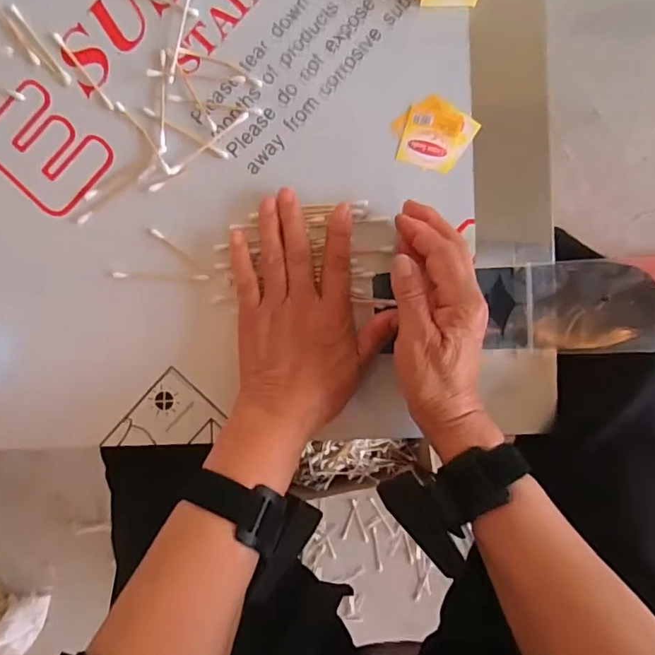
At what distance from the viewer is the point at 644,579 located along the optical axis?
336mm

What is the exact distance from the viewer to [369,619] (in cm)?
82.9

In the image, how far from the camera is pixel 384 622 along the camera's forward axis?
828mm

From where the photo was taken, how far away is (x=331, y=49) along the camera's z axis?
391 millimetres

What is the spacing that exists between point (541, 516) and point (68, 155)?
0.41m

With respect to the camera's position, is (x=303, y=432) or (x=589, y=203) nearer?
(x=303, y=432)

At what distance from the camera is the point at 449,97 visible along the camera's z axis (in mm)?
389

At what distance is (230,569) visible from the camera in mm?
304

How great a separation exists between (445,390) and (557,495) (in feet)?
0.47

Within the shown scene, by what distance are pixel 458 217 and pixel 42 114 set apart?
12.63 inches

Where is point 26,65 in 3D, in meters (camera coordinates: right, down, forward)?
(-0.224, -0.195, 0.389)

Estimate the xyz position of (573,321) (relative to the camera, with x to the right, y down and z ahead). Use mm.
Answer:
(177, -5, 384)

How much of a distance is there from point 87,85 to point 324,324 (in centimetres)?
25.3

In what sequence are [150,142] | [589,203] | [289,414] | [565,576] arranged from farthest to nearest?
[589,203]
[150,142]
[289,414]
[565,576]

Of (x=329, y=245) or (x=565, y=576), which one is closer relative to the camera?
(x=565, y=576)

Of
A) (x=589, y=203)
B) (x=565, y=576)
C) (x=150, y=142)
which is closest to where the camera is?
(x=565, y=576)

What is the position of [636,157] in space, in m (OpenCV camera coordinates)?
(0.472, -0.261, 0.814)

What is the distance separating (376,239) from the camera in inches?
15.42

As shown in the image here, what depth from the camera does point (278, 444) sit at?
34.5cm

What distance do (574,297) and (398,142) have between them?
17.1 cm

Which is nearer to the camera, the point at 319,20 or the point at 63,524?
the point at 319,20

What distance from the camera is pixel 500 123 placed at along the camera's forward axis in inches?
15.88

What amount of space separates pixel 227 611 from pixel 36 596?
0.74 m
